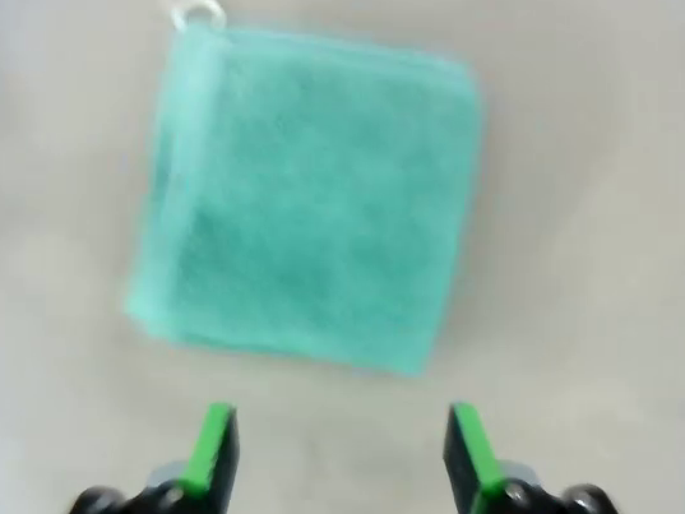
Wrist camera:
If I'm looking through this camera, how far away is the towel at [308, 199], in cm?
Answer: 25.3 centimeters
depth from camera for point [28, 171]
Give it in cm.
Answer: 24.9 centimeters
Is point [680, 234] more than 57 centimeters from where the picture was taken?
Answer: nope
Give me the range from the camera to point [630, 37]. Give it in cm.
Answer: 24.2 centimeters
